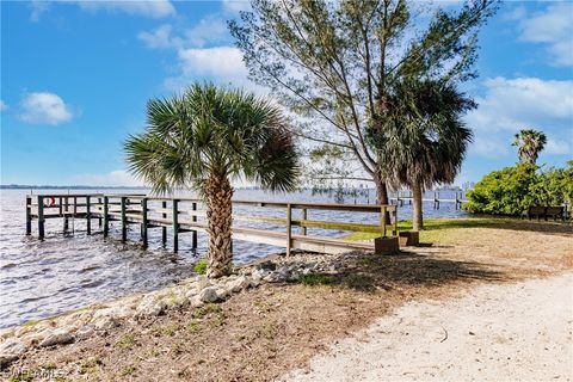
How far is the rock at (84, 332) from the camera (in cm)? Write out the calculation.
Opposite edges: (75, 335), (94, 328)
Actual size ≈ 26.3 cm
Apparent size = sqrt((94 - 75)^2 + (335 - 328)^2) = 20 px
Focal length ≈ 380 px
Depth = focal length * actual size / apparent size = 380 * 26.3 / 20 = 499.7 cm
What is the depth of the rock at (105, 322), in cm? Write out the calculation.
Opposite edges: (94, 326), (119, 320)
Actual size ≈ 35.9 cm
Apparent size = sqrt((119 - 94)^2 + (326 - 320)^2) = 26 px
Depth = focal length * actual size / apparent size = 380 * 35.9 / 26 = 524.7 cm
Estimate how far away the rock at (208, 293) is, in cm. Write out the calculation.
Opposite edges: (199, 294), (217, 294)
Actual size ≈ 28.4 cm
Apparent size = 217 - 199 = 18 px
Depth = focal length * actual size / apparent size = 380 * 28.4 / 18 = 599.6 cm
